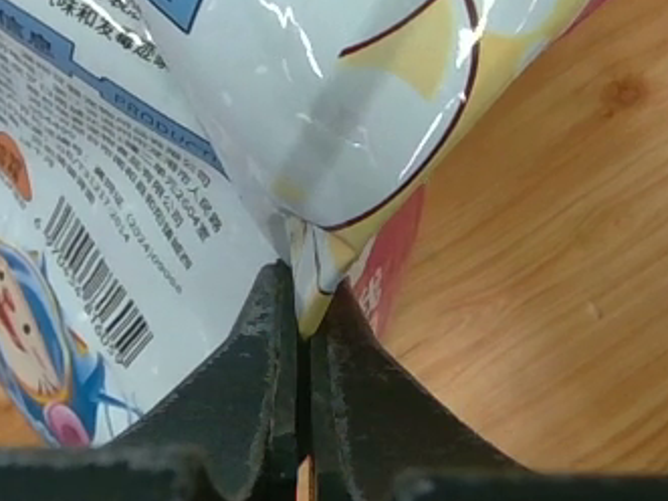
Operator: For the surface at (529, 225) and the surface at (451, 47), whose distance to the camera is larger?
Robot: the surface at (529, 225)
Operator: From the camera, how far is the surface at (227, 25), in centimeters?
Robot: 10.3 centimetres
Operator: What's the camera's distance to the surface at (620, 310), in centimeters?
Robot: 30.8 centimetres
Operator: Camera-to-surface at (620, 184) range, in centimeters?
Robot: 30.3 centimetres
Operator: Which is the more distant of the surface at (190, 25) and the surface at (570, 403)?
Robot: the surface at (570, 403)
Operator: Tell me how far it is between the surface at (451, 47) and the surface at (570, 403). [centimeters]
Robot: 24.3 centimetres
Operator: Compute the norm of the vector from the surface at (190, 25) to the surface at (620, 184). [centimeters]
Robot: 22.9 centimetres
